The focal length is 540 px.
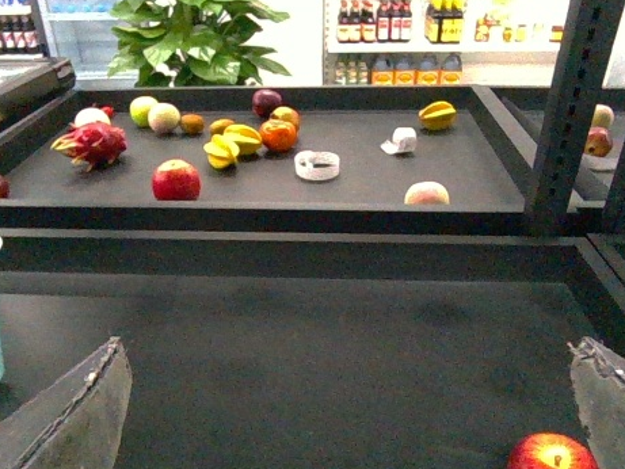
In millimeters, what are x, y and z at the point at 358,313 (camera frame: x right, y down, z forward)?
(66, 114, 780)

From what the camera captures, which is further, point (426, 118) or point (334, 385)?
point (426, 118)

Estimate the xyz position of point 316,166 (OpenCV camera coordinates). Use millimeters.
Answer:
(8, -152, 1197)

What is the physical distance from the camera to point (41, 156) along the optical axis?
1.28 metres

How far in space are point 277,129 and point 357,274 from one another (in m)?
0.57

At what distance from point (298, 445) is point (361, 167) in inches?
29.25

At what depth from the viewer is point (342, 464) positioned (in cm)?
57.4

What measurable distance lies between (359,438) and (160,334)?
1.021 feet

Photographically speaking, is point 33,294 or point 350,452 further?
point 33,294

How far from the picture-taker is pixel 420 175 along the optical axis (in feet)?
3.88

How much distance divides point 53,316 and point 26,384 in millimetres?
136

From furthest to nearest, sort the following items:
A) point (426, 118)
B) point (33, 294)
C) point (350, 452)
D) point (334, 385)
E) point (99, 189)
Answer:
point (426, 118)
point (99, 189)
point (33, 294)
point (334, 385)
point (350, 452)

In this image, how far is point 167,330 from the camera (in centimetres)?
75.1

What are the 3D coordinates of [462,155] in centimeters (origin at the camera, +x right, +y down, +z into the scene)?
(35.2, -18.6, 127.5)

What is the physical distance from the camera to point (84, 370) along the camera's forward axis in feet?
0.27

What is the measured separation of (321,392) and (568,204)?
0.48 m

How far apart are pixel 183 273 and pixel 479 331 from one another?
1.488 ft

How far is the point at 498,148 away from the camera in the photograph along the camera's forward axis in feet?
4.16

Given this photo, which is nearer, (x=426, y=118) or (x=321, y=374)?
(x=321, y=374)

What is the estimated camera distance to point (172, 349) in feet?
2.36

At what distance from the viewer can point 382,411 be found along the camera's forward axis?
2.082 ft

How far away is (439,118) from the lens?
138.2cm

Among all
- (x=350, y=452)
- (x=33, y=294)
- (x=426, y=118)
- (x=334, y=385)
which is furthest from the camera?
(x=426, y=118)
